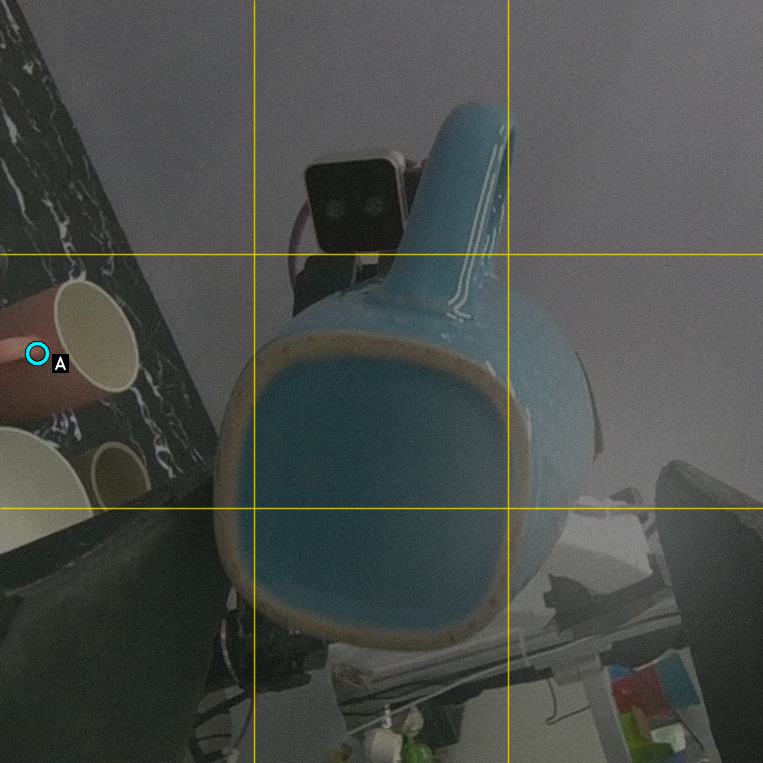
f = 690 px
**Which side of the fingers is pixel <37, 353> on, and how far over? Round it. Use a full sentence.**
Seen from the wrist camera, pixel <37, 353> is offset from the fingertips by 26 centimeters to the left.

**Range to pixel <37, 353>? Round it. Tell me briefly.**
The depth at pixel <37, 353> is 43 centimeters.

